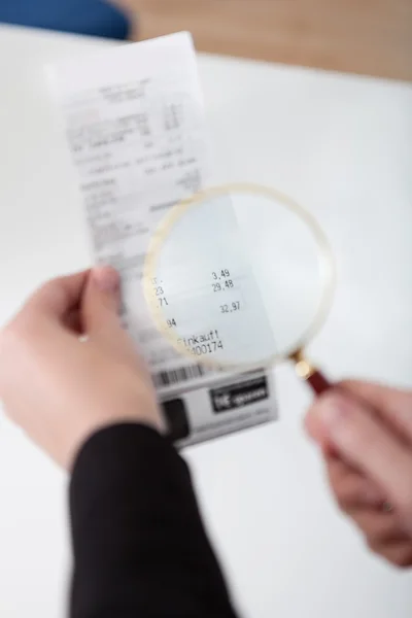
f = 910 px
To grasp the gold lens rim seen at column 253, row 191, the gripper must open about 93 millimetres.
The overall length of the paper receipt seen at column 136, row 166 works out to 190 millimetres.
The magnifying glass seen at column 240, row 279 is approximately 92 millimetres in width.
